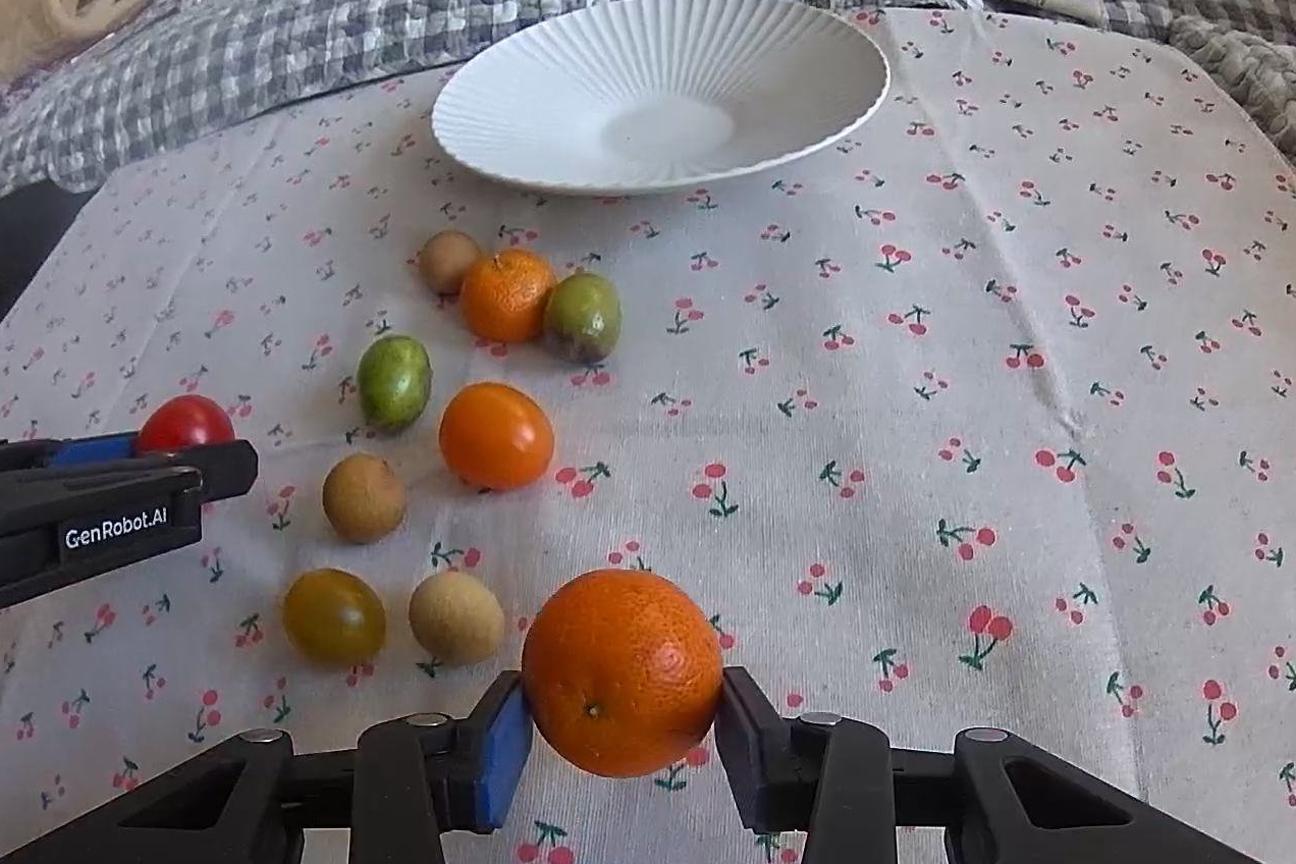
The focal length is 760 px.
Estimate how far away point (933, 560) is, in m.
0.21
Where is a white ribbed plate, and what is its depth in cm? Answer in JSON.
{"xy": [654, 91], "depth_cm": 36.4}
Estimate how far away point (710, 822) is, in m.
0.18
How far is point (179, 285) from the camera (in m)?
0.36
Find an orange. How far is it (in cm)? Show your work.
Pixel: (621, 656)
Opposite edges: (622, 569), (622, 776)
Apparent span = 776 - 569 = 207 px
Physical span: about 3.6 cm
Depth = focal length * physical span / apparent span = 760 * 3.6 / 207 = 13.2 cm
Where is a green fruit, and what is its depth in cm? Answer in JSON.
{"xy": [394, 371], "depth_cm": 25.5}
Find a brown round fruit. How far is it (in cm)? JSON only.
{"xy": [366, 500], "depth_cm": 23.0}
